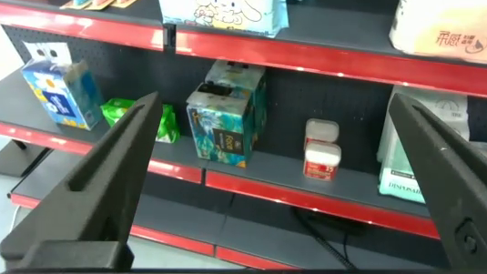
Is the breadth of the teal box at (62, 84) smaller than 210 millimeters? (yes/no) Yes
